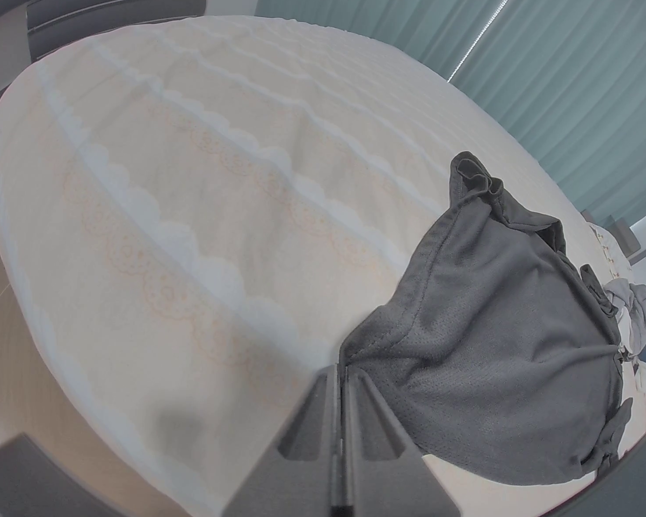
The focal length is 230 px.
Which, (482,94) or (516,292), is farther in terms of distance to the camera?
(482,94)

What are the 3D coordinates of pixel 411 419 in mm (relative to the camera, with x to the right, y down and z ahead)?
(38, 72, 84)

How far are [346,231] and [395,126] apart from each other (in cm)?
17.9

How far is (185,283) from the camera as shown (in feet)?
0.286

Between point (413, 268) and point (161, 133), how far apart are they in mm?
179

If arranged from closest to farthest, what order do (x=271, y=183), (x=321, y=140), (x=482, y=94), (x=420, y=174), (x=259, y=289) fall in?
(x=259, y=289), (x=271, y=183), (x=321, y=140), (x=420, y=174), (x=482, y=94)

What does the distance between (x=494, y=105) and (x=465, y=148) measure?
50.84 inches

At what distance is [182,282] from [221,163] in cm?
7.3

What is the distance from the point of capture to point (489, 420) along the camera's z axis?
0.301 ft

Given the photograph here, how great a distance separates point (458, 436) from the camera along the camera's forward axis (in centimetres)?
8.4

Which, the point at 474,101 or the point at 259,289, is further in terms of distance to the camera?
the point at 474,101

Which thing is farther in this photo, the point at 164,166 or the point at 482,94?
the point at 482,94

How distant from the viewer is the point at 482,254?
0.503 ft

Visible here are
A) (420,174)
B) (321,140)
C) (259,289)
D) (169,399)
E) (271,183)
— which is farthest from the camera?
(420,174)

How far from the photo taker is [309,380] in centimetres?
8.7

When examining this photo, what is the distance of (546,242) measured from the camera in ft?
0.718

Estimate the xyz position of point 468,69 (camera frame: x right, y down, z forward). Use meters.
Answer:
(0.834, -1.110, 0.925)

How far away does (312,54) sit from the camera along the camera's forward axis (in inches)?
11.03

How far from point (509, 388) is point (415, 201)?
148mm

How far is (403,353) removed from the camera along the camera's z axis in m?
0.095

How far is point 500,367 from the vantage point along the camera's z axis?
10.5 centimetres

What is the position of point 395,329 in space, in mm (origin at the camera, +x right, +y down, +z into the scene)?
(33, 33, 99)

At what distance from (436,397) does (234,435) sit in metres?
0.090
